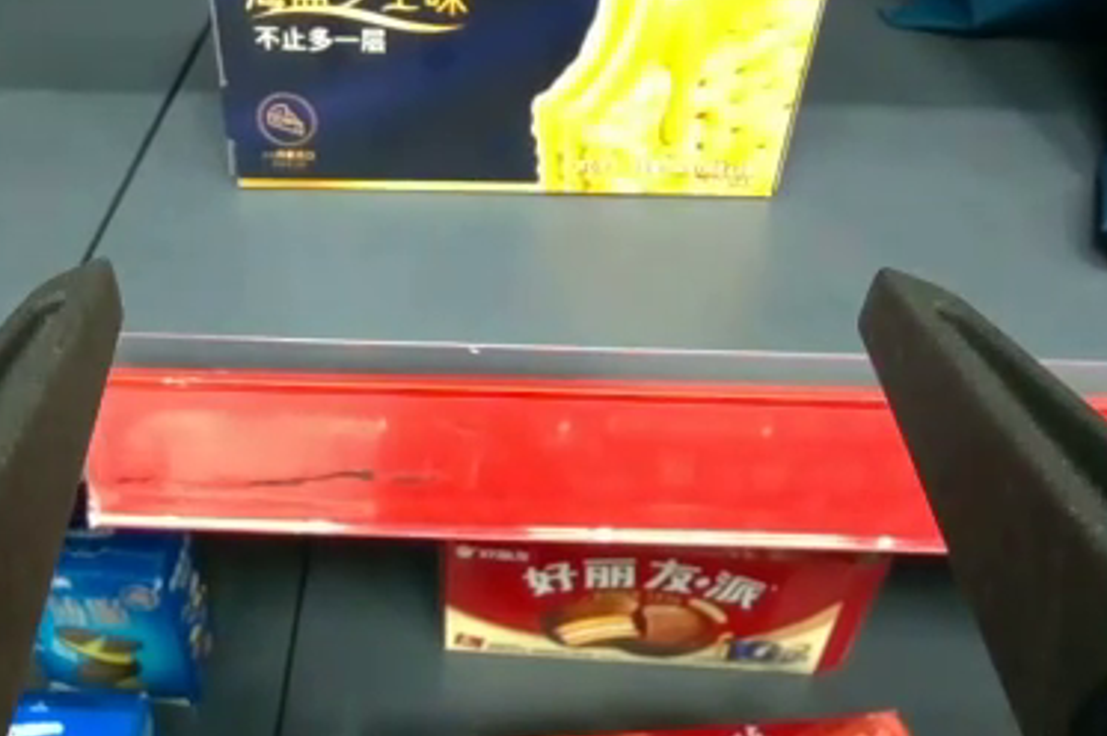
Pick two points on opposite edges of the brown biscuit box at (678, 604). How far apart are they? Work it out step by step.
Physical size ≈ 25.9 cm
Endpoints: (447, 592), (862, 615)
Size in the image = √((862 − 447)² + (615 − 592)²) = 416 px
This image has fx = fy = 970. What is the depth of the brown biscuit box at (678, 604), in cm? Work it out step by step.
Distance = focal length × physical size / size in the image = 970 × 25.9 / 416 = 60.4 cm
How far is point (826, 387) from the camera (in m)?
0.249
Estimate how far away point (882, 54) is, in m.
0.394
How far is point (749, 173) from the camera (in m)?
0.311
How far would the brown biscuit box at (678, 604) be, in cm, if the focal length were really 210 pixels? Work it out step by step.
Distance = focal length × physical size / size in the image = 210 × 25.9 / 416 = 13.1 cm
